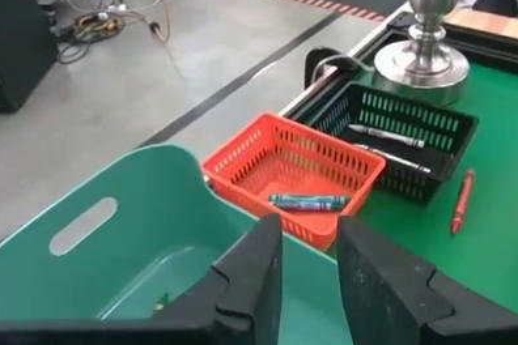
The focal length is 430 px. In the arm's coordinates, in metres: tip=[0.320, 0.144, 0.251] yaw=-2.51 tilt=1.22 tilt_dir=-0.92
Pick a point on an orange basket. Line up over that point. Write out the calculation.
Orange basket: pixel (294, 166)
Going straight down, the gripper lands: below the picture
Gap right in the picture ≈ 0.001 m
Gap up in the picture ≈ 0.296 m
Picture right, in the arm's axes = (cos(yaw), sin(yaw)) = (cos(-2.51), sin(-2.51)) = (-0.807, -0.590)
Picture up, in the arm's axes = (-sin(yaw), cos(yaw)) = (0.590, -0.807)
Move = gap right × picture right + gap up × picture up = 0.001 × (-0.807, -0.590) + 0.296 × (0.590, -0.807) = (0.174, -0.239) m
Goal = tip + move = (0.320, 0.144) + (0.174, -0.239) = (0.494, -0.095) m
Distance to move = √(0.174² + (-0.239)²) = 0.296 m
Lined up before the move (within 0.02 m)? 0.296 ≥ 0.02, so no
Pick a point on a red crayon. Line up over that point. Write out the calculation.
Red crayon: pixel (461, 197)
Going straight down, the gripper lands: below the picture
Gap right in the picture ≈ 0.170 m
Gap up in the picture ≈ 0.237 m
Picture right, in the arm's axes = (cos(yaw), sin(yaw)) = (cos(-2.51), sin(-2.51)) = (-0.807, -0.590)
Picture up, in the arm's axes = (-sin(yaw), cos(yaw)) = (0.590, -0.807)
Move = gap right × picture right + gap up × picture up = 0.170 × (-0.807, -0.590) + 0.237 × (0.590, -0.807) = (0.003, -0.292) m
Goal = tip + move = (0.320, 0.144) + (0.003, -0.292) = (0.323, -0.148) m
Distance to move = √(0.003² + (-0.292)²) = 0.292 m
Lined up before the move (within 0.02 m)? 0.292 ≥ 0.02, so no
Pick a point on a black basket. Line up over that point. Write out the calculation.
Black basket: pixel (399, 128)
Going straight down, the gripper lands: below the picture
Gap right in the picture ≈ 0.129 m
Gap up in the picture ≈ 0.343 m
Picture right, in the arm's axes = (cos(yaw), sin(yaw)) = (cos(-2.51), sin(-2.51)) = (-0.807, -0.590)
Picture up, in the arm's axes = (-sin(yaw), cos(yaw)) = (0.590, -0.807)
Move = gap right × picture right + gap up × picture up = 0.129 × (-0.807, -0.590) + 0.343 × (0.590, -0.807) = (0.098, -0.353) m
Goal = tip + move = (0.320, 0.144) + (0.098, -0.353) = (0.418, -0.209) m
Distance to move = √(0.098² + (-0.353)²) = 0.366 m
Lined up before the move (within 0.02 m)? 0.366 ≥ 0.02, so no
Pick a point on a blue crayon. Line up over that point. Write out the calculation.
Blue crayon: pixel (305, 204)
Going straight down, the gripper lands: below the picture
Gap right in the picture ≈ 0.009 m
Gap up in the picture ≈ 0.235 m
Picture right, in the arm's axes = (cos(yaw), sin(yaw)) = (cos(-2.51), sin(-2.51)) = (-0.807, -0.590)
Picture up, in the arm's axes = (-sin(yaw), cos(yaw)) = (0.590, -0.807)
Move = gap right × picture right + gap up × picture up = 0.009 × (-0.807, -0.590) + 0.235 × (0.590, -0.807) = (0.131, -0.195) m
Goal = tip + move = (0.320, 0.144) + (0.131, -0.195) = (0.451, -0.051) m
Distance to move = √(0.131² + (-0.195)²) = 0.235 m
Lined up before the move (within 0.02 m)? 0.235 ≥ 0.02, so no
